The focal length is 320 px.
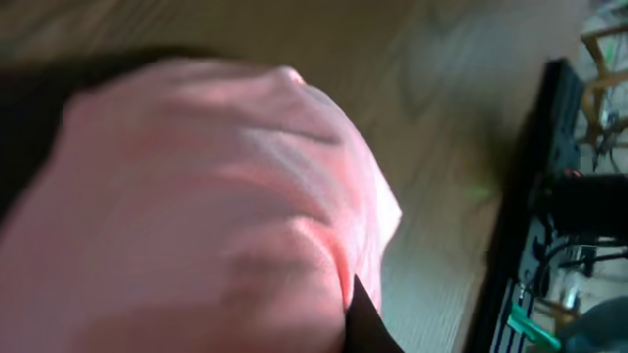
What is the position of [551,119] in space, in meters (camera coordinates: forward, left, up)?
(0.378, -0.282, 0.070)

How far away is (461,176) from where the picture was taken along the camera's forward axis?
1.043ft

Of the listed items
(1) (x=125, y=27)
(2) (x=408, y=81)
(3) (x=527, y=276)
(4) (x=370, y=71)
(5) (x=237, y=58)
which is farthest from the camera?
(3) (x=527, y=276)

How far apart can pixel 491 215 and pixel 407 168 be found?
131mm

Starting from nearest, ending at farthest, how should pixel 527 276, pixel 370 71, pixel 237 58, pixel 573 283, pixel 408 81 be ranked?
pixel 237 58 < pixel 370 71 < pixel 408 81 < pixel 527 276 < pixel 573 283

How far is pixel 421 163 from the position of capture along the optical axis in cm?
28.9

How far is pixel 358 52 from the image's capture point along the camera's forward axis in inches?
10.27

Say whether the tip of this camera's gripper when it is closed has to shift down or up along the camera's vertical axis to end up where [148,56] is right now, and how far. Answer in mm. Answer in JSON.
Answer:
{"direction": "up", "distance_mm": 103}

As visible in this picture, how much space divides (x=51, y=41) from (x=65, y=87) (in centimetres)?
2.4

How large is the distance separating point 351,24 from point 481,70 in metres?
0.174

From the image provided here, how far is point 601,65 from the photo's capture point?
187.0cm

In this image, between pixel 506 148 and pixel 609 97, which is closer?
pixel 506 148

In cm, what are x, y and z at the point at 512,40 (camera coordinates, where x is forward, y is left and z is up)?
(38.3, -23.9, 16.6)

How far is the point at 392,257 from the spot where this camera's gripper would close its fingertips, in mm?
185

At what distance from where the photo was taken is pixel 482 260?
326 millimetres

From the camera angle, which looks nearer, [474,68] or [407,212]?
[407,212]

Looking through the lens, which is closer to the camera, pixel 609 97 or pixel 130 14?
pixel 130 14

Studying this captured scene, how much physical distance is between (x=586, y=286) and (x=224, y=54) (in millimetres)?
2747

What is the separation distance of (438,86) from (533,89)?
7.25 inches

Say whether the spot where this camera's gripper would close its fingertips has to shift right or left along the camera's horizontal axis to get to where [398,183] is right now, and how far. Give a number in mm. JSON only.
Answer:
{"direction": "right", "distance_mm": 72}

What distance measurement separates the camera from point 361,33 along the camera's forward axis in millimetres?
263

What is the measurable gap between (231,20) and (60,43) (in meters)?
0.095

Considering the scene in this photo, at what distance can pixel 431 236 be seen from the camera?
0.290 m

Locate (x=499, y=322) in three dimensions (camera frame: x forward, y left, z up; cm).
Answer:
(30.6, -17.8, -14.1)

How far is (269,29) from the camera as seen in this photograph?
0.222 metres

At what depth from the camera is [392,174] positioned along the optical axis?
10.67 inches

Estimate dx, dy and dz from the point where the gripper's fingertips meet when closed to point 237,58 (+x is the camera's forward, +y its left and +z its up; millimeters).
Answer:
(113, 50, 112)
